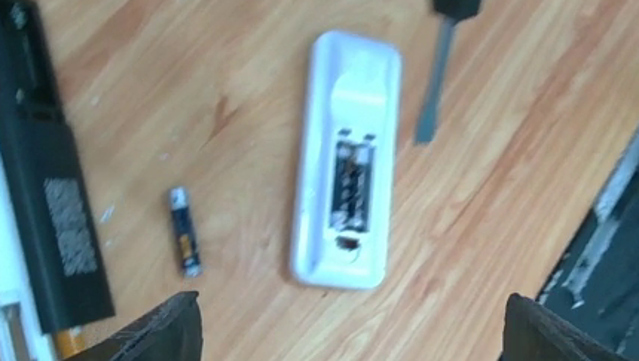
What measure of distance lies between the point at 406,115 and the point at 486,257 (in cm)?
9.4

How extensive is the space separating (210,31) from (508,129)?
0.18 metres

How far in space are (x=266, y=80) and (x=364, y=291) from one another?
12.2 cm

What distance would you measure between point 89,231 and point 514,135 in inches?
9.62

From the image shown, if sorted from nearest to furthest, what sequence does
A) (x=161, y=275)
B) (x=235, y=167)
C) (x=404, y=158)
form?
(x=161, y=275) → (x=235, y=167) → (x=404, y=158)

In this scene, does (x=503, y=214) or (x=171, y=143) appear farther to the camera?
(x=503, y=214)

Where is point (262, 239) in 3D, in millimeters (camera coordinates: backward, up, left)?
(-325, -30, 28)

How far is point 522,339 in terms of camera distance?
0.13 m

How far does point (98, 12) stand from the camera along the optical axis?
0.32 meters

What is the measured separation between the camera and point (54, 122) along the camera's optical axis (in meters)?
0.29

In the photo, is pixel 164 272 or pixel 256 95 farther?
pixel 256 95

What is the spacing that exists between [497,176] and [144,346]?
302 millimetres

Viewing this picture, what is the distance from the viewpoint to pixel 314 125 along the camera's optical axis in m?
0.33

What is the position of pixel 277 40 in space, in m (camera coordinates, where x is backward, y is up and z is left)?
(-0.348, 0.073, 0.022)

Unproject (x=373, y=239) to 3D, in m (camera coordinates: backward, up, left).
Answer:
(-0.324, -0.030, -0.028)

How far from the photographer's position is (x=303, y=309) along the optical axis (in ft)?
1.07

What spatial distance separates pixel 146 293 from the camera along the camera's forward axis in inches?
11.93

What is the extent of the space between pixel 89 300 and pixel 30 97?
0.09 meters

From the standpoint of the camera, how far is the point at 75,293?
10.60 inches

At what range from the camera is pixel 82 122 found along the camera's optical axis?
0.31 metres

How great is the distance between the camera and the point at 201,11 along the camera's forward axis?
33.8 cm

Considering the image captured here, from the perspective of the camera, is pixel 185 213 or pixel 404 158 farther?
pixel 404 158

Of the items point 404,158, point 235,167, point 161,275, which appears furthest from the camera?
point 404,158
